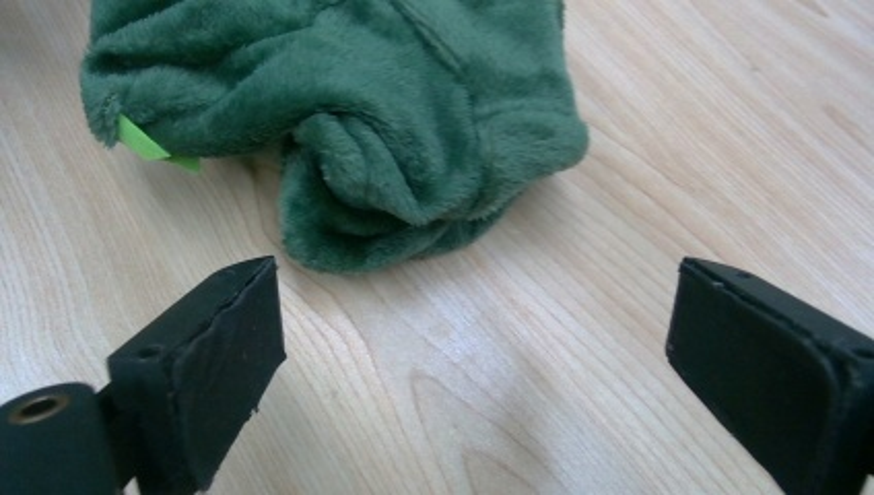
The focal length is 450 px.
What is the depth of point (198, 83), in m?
0.127
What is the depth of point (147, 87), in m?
0.124
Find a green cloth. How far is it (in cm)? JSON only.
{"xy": [409, 93], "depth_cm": 12.4}
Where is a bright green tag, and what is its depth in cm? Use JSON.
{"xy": [135, 139], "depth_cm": 12.7}
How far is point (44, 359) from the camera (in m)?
0.136
